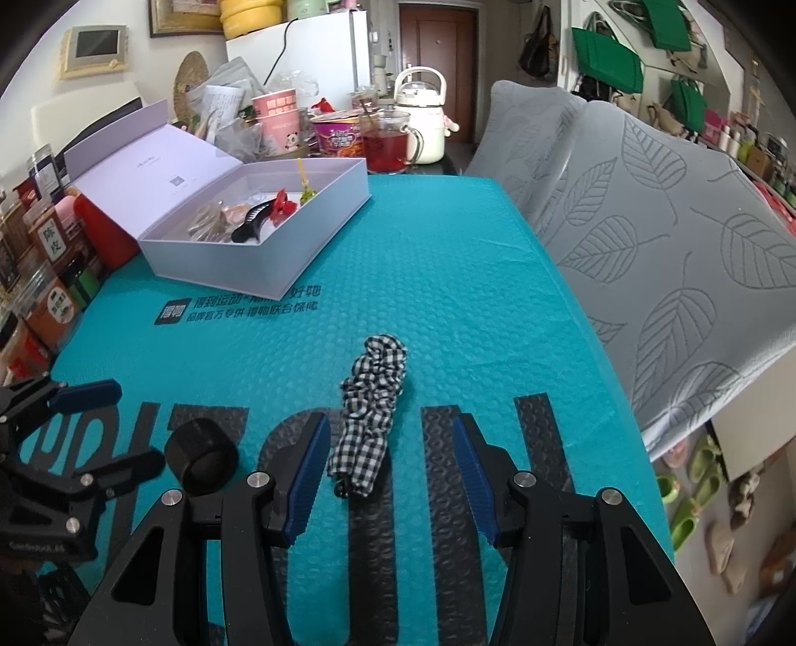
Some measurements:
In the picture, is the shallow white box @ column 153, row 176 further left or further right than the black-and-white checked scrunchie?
left
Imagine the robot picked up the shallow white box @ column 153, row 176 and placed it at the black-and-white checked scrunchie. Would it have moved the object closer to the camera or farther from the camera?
closer
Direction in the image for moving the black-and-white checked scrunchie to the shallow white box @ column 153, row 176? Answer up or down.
up
